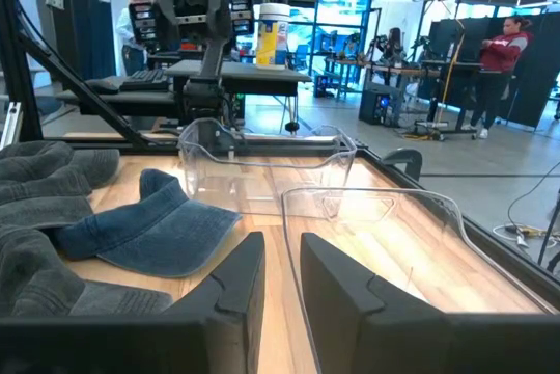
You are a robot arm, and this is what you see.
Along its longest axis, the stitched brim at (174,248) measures 0.13 metres.
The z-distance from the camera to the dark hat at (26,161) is 0.51 metres.
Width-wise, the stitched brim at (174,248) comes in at 0.07 metres.
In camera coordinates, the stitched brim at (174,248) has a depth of 0.38 metres.
